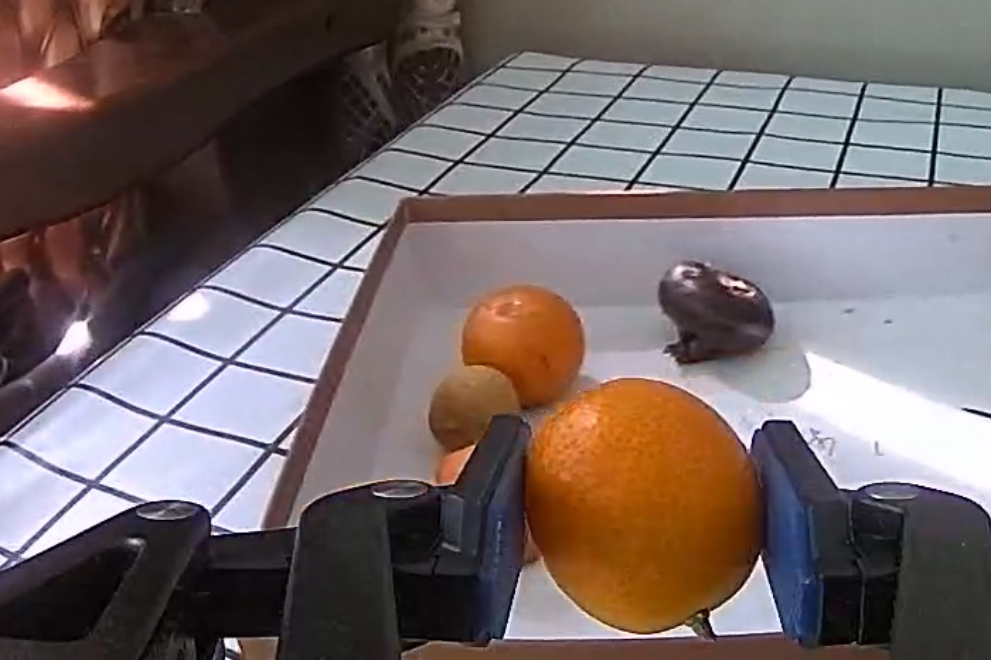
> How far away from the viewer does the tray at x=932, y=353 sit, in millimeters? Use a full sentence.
The tray at x=932, y=353 sits 361 mm from the camera.
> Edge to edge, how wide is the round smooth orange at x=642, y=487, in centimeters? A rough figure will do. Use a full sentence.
The estimated width of the round smooth orange at x=642, y=487 is 3 cm.
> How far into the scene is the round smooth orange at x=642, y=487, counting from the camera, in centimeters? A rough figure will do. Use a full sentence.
Seen from the camera, the round smooth orange at x=642, y=487 lies at a depth of 13 cm.
